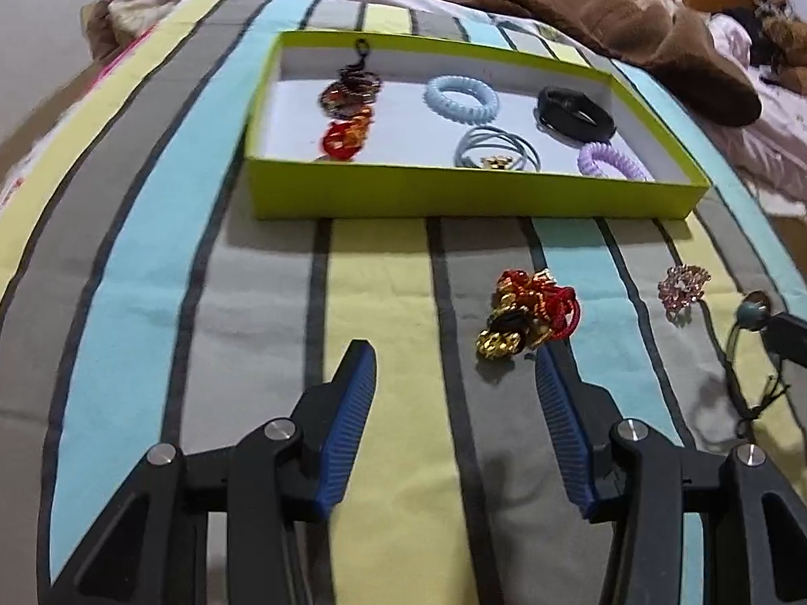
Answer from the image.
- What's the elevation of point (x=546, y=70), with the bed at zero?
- approx. 0.020 m
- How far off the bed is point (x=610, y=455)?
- approx. 0.070 m
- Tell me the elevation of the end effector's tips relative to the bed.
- approx. 0.024 m
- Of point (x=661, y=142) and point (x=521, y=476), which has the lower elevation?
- point (x=521, y=476)
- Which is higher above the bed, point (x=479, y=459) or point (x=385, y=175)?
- point (x=385, y=175)
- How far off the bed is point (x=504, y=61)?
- approx. 0.021 m
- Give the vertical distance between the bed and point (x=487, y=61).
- approx. 0.019 m
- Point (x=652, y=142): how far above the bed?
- approx. 0.016 m
